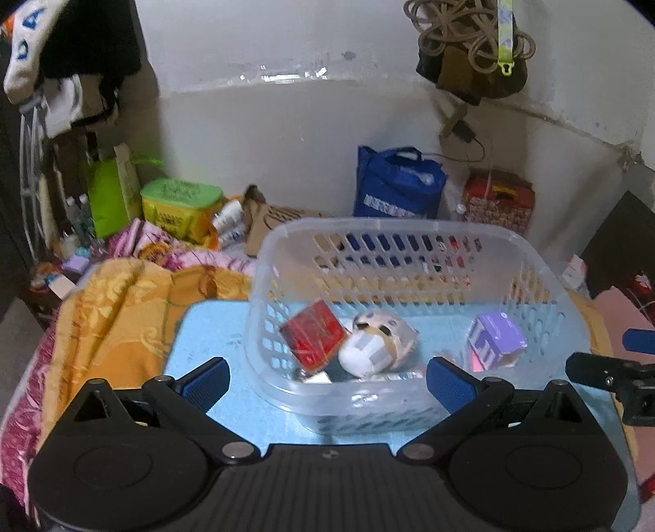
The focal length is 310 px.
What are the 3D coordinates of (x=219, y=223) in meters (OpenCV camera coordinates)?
(-0.351, -0.219, 0.934)

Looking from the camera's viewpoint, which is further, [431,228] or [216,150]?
[216,150]

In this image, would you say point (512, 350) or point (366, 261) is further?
point (366, 261)

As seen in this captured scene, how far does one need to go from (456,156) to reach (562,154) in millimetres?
429

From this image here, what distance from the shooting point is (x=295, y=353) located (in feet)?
0.856

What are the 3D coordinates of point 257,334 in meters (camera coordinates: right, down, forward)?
(-0.046, 0.029, 0.198)

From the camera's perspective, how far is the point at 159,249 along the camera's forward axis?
0.811 m

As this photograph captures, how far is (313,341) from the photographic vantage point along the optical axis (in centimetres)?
26.0

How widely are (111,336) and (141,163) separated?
673 mm

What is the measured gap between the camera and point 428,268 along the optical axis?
13.19 inches

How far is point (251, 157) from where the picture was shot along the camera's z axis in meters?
0.901

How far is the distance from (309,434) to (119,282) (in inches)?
28.24

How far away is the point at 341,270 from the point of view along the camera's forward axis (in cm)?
33.2

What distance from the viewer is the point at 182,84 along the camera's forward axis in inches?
28.44

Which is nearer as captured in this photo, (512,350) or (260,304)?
(260,304)

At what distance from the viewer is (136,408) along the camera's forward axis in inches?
3.18

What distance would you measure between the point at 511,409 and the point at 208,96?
40.43 inches

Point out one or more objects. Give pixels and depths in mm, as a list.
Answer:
- purple box [495,337]: 257 mm
- basket [545,278]: 252 mm
